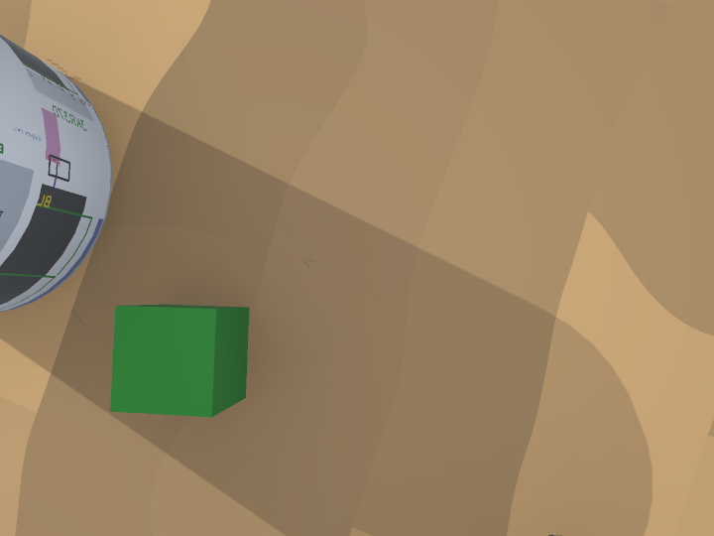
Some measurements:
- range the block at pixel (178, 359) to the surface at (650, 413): 115 millimeters.
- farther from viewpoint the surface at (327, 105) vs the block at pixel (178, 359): The surface at (327, 105).
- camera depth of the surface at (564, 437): 140 millimeters.
